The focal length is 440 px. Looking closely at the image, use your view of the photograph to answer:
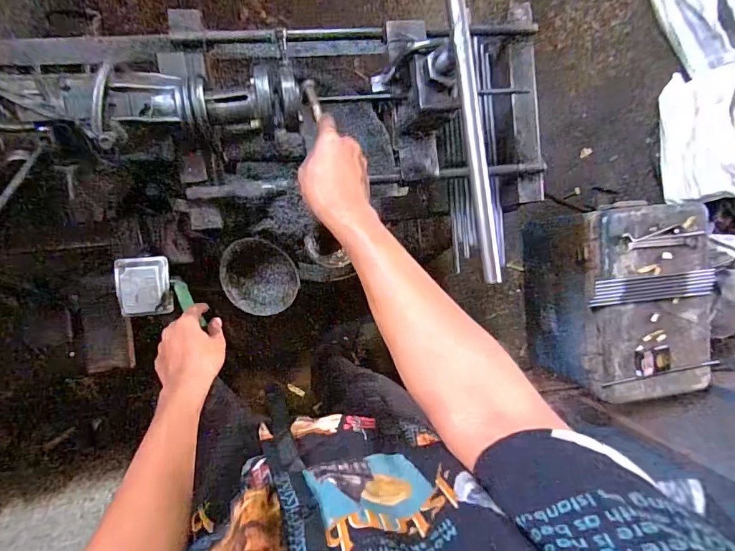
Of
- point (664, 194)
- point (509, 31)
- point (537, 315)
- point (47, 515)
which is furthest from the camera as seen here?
point (664, 194)

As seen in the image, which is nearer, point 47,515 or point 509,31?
point 509,31

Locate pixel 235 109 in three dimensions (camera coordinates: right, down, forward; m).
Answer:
(-0.166, -0.208, 0.542)

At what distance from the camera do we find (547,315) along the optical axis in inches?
53.28

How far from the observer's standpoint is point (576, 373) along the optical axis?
1.238 metres

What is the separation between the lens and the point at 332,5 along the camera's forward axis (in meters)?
1.338

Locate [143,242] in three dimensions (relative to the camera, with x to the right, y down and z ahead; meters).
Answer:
(-0.344, -0.051, 0.655)

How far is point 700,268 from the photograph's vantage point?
1150 millimetres

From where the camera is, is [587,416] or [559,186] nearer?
[587,416]

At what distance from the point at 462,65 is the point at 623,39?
1.427 meters

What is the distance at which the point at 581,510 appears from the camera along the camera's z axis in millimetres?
241

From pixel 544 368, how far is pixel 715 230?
774 millimetres

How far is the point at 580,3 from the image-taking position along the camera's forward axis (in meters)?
1.488

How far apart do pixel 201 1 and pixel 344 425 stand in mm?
1298

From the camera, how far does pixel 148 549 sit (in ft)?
1.129

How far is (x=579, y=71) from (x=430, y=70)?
4.187ft

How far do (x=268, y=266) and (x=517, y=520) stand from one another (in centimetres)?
53.8

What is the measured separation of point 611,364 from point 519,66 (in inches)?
31.04

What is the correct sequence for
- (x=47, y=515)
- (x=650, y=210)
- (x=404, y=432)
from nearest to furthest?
1. (x=404, y=432)
2. (x=47, y=515)
3. (x=650, y=210)

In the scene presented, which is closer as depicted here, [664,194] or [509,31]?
[509,31]

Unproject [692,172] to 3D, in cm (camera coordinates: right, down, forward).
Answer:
(101.6, -32.2, 141.0)

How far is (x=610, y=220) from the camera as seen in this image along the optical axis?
1.097 m

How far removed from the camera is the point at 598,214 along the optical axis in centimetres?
112.2
